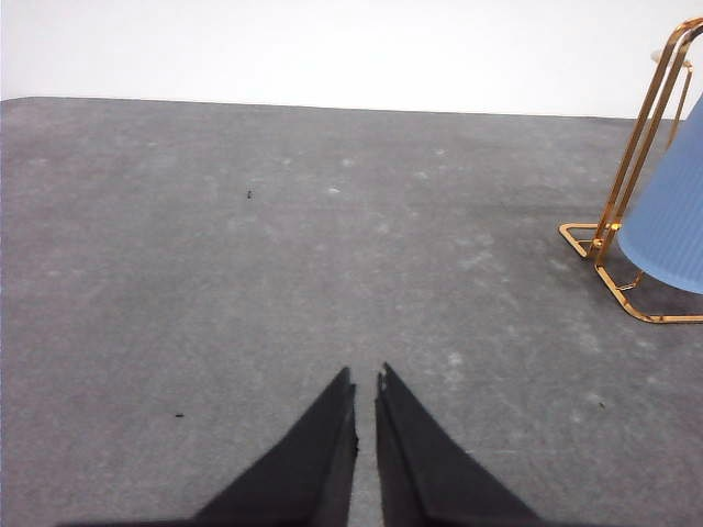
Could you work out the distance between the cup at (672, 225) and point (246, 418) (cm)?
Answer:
about 26.4 centimetres
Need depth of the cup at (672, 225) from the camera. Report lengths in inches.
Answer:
about 11.6 inches
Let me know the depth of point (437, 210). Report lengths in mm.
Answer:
about 454 millimetres
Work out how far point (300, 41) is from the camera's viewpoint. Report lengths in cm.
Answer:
about 64.5 centimetres
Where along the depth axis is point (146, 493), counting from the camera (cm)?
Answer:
about 21.3 centimetres
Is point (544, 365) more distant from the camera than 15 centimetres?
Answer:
yes
